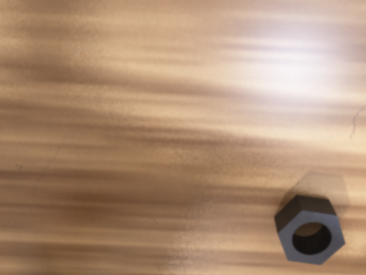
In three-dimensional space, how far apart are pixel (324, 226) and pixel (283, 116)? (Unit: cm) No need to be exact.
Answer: 3 cm.
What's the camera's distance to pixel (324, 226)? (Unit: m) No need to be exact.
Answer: 0.10 m.
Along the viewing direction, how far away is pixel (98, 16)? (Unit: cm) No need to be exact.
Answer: 9 cm.
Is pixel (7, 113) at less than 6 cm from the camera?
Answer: Nope.
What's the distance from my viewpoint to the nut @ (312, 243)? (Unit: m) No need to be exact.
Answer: 0.10 m.
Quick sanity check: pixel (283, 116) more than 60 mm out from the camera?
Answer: Yep.
